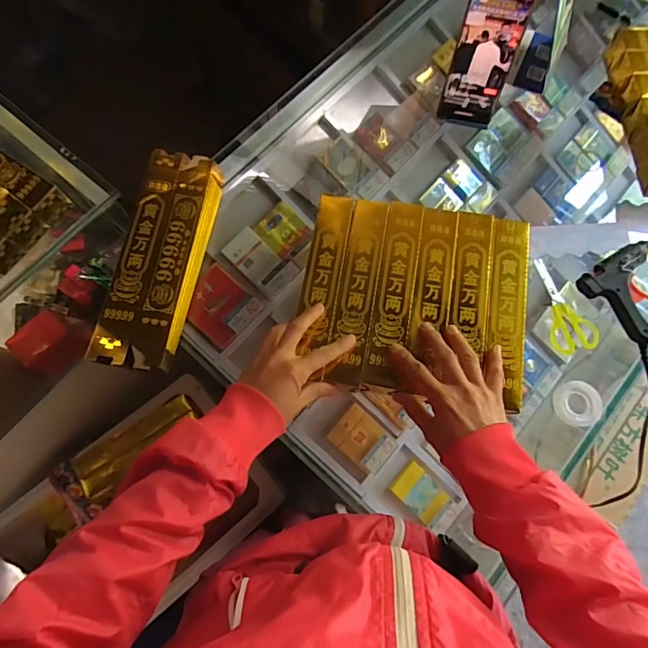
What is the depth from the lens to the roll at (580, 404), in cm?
50.3
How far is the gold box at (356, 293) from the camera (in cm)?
51.1
